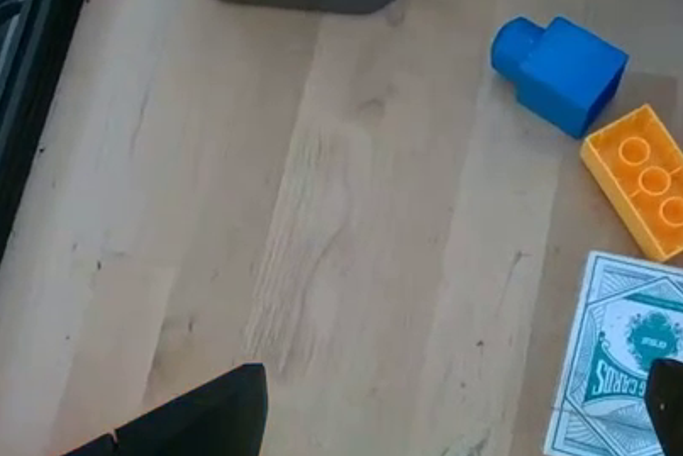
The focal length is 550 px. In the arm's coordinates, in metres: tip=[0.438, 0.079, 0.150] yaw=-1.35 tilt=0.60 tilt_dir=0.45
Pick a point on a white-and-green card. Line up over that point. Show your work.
White-and-green card: pixel (617, 356)
Going straight down, the gripper lands at: (477, 399)
Error right in the image ≈ 0.059 m
Error up in the image ≈ 0.016 m
Image right, in the arm's axes = (cos(yaw), sin(yaw)) = (cos(-1.35), sin(-1.35)) = (0.219, -0.976)
Image up, in the arm's axes = (-sin(yaw), cos(yaw)) = (0.976, 0.219)
Move = error right × image right + error up × image up = 0.059 × (0.219, -0.976) + 0.016 × (0.976, 0.219) = (0.029, -0.054) m
Target = tip + move = (0.438, 0.079) + (0.029, -0.054) = (0.467, 0.025) m
Distance to move = √(0.029² + (-0.054)²) = 0.061 m
Lined up to begin with (within 0.02 m)? 0.061 ≥ 0.02, so no
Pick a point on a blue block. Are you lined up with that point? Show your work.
Blue block: pixel (560, 70)
Going straight down, the gripper lands at: (477, 399)
Error right in the image ≈ 0.042 m
Error up in the image ≈ 0.141 m
Image right, in the arm's axes = (cos(yaw), sin(yaw)) = (cos(-1.35), sin(-1.35)) = (0.219, -0.976)
Image up, in the arm's axes = (-sin(yaw), cos(yaw)) = (0.976, 0.219)
Move = error right × image right + error up × image up = 0.042 × (0.219, -0.976) + 0.141 × (0.976, 0.219) = (0.147, -0.010) m
Target = tip + move = (0.438, 0.079) + (0.147, -0.010) = (0.585, 0.069) m
Distance to move = √(0.147² + (-0.010)²) = 0.147 m
Lined up (within 0.02 m)? 0.147 ≥ 0.02, so no
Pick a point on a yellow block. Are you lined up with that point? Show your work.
Yellow block: pixel (653, 180)
Going straight down, the gripper lands at: (477, 399)
Error right in the image ≈ 0.080 m
Error up in the image ≈ 0.094 m
Image right, in the arm's axes = (cos(yaw), sin(yaw)) = (cos(-1.35), sin(-1.35)) = (0.219, -0.976)
Image up, in the arm's axes = (-sin(yaw), cos(yaw)) = (0.976, 0.219)
Move = error right × image right + error up × image up = 0.080 × (0.219, -0.976) + 0.094 × (0.976, 0.219) = (0.109, -0.057) m
Target = tip + move = (0.438, 0.079) + (0.109, -0.057) = (0.547, 0.022) m
Distance to move = √(0.109² + (-0.057)²) = 0.123 m
Lined up (within 0.02 m)? 0.123 ≥ 0.02, so no
